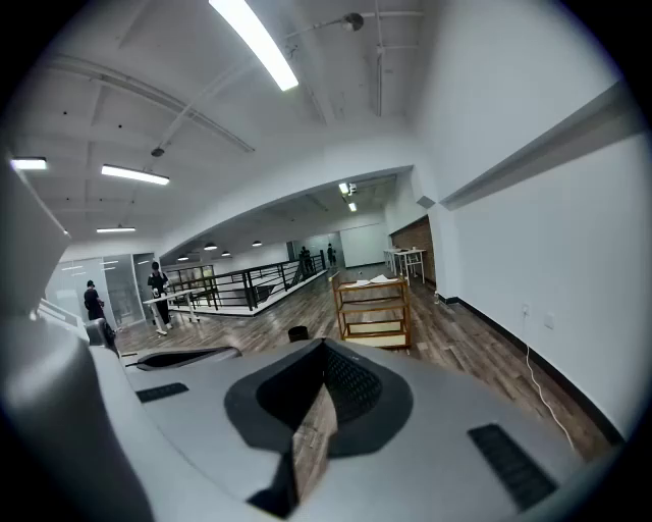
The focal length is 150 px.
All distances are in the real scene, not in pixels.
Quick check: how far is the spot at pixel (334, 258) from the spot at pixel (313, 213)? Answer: Straight line: 1.83 m.
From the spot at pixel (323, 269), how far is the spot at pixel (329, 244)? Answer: 0.97 m
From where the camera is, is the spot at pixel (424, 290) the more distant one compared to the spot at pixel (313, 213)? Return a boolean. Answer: False
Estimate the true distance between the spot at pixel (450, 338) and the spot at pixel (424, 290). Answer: That's roughly 1.70 m.
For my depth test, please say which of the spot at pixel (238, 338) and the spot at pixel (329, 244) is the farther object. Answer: the spot at pixel (329, 244)
